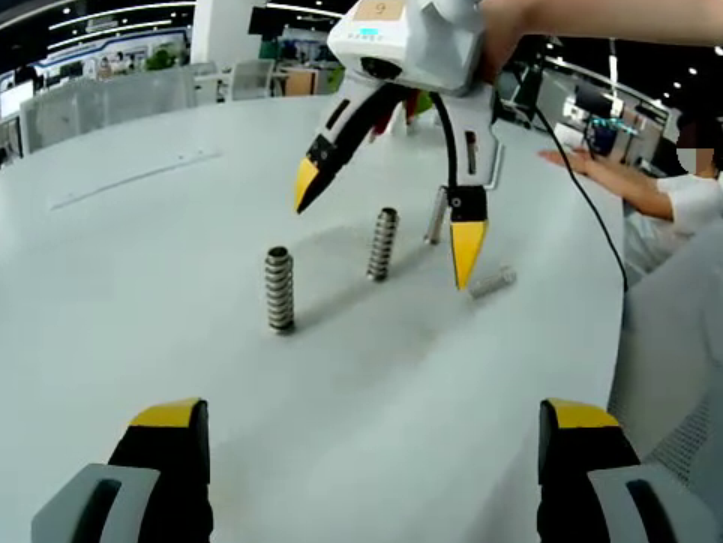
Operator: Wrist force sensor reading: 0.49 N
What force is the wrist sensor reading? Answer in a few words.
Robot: 0.49 N
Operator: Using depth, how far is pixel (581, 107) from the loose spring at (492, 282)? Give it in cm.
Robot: Around 572.3 centimetres.
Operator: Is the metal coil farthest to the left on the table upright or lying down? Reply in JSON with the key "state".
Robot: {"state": "upright"}
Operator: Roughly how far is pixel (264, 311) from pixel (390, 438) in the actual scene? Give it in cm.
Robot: Around 11.8 centimetres.
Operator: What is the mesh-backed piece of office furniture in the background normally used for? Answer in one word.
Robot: sitting
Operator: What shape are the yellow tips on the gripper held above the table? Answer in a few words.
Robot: Tapered, coming to a point
